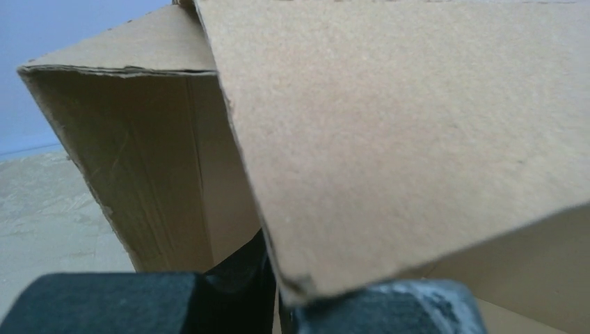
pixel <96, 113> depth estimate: 9 cm
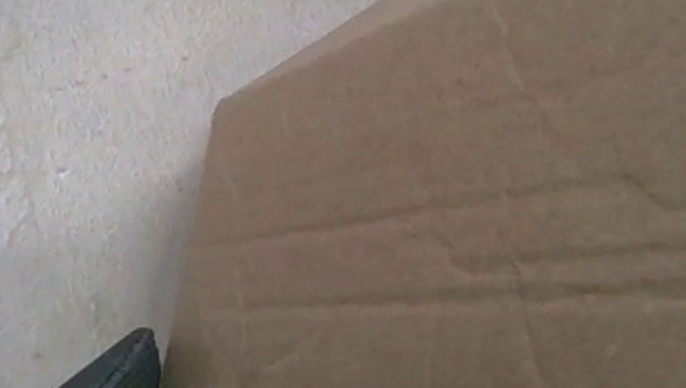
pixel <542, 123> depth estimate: 9 cm
